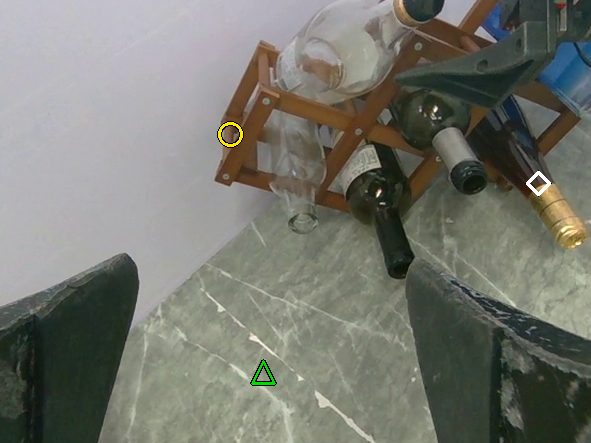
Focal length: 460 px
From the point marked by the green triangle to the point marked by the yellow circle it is 29 centimeters.
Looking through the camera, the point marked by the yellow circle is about 58 centimeters away.
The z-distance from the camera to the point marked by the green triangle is 51 centimeters.
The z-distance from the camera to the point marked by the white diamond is 46 centimeters.
